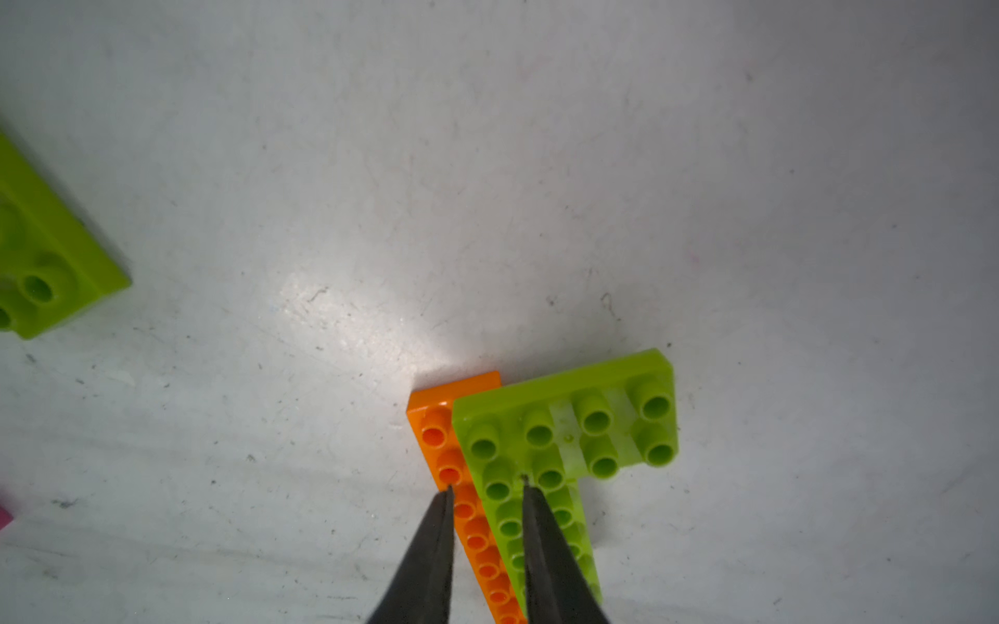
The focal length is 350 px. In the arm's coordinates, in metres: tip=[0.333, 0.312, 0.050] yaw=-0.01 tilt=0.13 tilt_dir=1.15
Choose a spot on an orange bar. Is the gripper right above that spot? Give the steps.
Orange bar: pixel (470, 519)
Going straight down, the gripper lands at: (491, 485)
Gap right in the image ≈ -0.006 m
Gap up in the image ≈ -0.023 m
Image right, in the arm's axes = (cos(yaw), sin(yaw)) = (cos(-0.01), sin(-0.01)) = (1.000, -0.010)
Image up, in the arm's axes = (-sin(yaw), cos(yaw)) = (0.010, 1.000)
Move = gap right · image right + gap up · image up = -0.006 · (1.000, -0.010) + (-0.023) · (0.010, 1.000) = (-0.006, -0.023) m
New position = tip + move = (0.333, 0.312) + (-0.006, -0.023) = (0.327, 0.289) m
Distance to move = √((-0.006)² + (-0.023)²) = 0.024 m
Lined up (within 0.02 m)? 0.024 ≥ 0.02, so no
